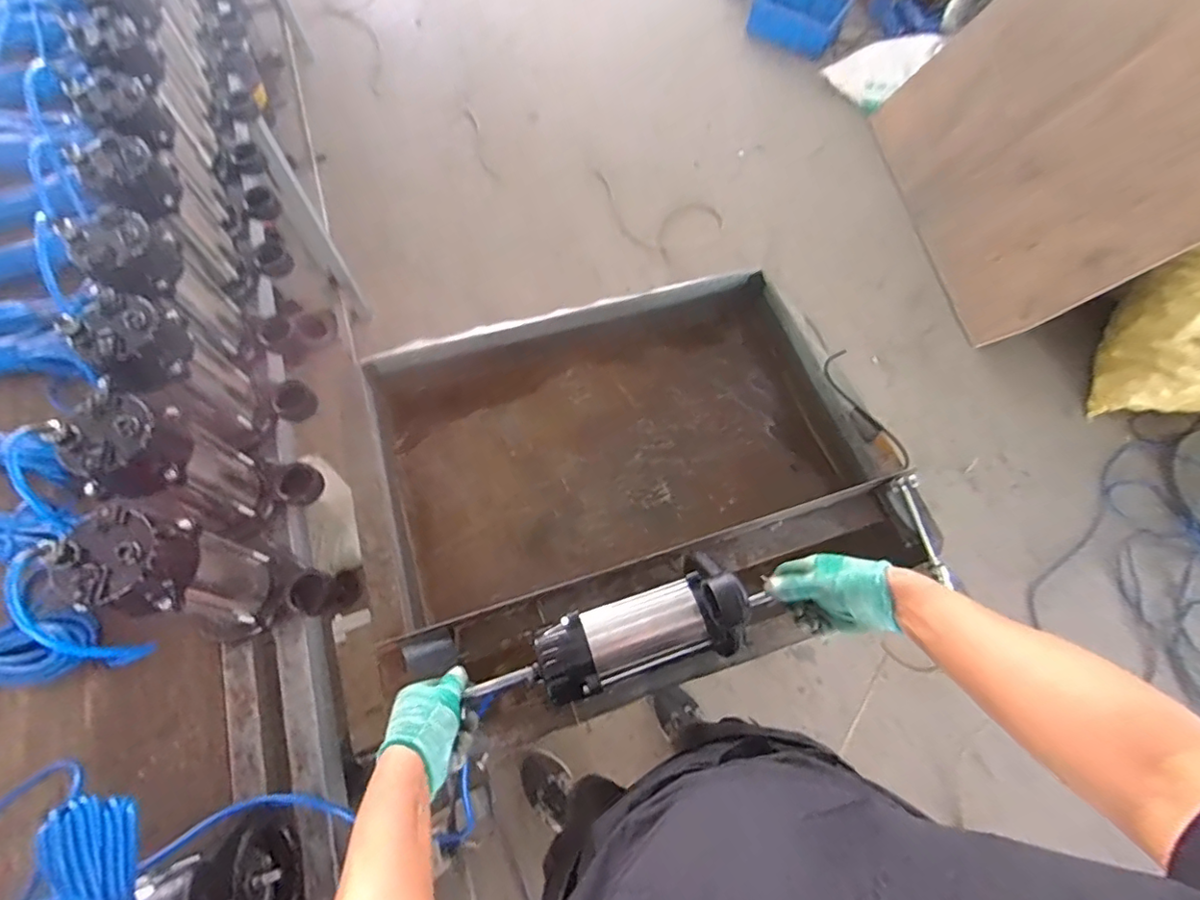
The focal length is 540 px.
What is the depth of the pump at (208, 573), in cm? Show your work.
Edge pixels: (42, 549), (328, 610)
True span ≈ 31.4 cm
Span in pixels = sqrt((328 - 42)^2 + (610 - 549)^2) = 292 px
Distance from the camera = focal length * true span / span in pixels = 540 * 31.4 / 292 = 58.1 cm
